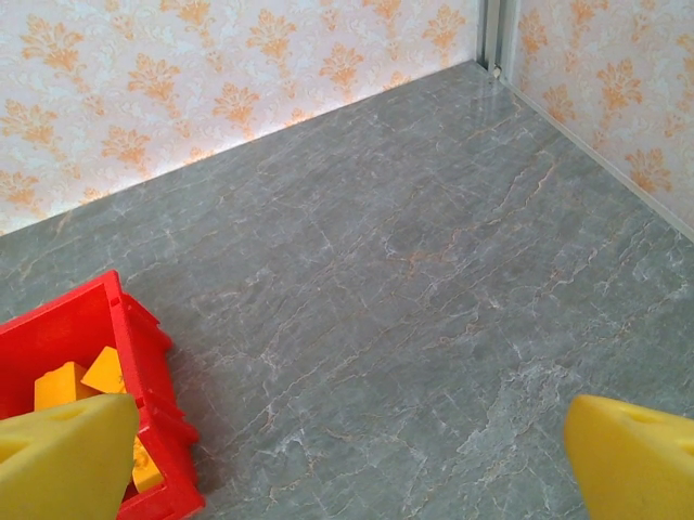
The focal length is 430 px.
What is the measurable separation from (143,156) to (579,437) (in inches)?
22.23

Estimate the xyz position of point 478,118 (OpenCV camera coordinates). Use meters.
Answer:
(0.145, -0.157, 0.481)

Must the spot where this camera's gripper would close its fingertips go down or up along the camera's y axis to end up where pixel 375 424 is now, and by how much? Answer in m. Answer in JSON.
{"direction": "down", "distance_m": 0.084}

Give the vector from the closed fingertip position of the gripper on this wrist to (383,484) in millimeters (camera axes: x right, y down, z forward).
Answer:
(21, 115, 183)

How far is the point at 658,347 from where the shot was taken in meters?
0.296

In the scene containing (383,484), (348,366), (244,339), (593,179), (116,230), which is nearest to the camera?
(383,484)

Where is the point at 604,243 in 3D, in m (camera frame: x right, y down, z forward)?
(0.213, -0.011, 0.354)

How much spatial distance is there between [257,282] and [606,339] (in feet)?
0.951

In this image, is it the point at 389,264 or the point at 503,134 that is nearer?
the point at 389,264

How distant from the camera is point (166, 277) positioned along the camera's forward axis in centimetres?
41.9

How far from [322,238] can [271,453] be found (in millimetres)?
196

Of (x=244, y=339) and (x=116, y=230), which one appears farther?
(x=116, y=230)

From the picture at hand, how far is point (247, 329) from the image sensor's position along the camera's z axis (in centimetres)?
36.6

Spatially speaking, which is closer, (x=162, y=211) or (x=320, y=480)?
(x=320, y=480)

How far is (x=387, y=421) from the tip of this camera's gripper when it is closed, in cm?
22.3

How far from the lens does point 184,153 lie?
0.547 metres

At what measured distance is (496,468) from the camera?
27.0cm

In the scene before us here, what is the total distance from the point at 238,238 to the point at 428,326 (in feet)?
0.706

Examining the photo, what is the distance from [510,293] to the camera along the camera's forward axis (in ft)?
1.122

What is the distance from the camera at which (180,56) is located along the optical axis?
468 millimetres

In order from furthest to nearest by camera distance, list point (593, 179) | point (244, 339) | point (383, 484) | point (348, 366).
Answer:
1. point (593, 179)
2. point (244, 339)
3. point (348, 366)
4. point (383, 484)

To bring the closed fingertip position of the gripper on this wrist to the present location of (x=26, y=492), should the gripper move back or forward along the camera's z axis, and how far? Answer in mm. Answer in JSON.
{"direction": "back", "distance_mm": 31}

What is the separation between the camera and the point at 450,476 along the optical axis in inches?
10.71

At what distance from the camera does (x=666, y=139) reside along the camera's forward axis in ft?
1.305

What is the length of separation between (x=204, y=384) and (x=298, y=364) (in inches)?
3.12

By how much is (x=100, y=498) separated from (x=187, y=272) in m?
0.359

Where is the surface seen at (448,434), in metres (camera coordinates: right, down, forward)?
(0.066, 0.122, 0.287)
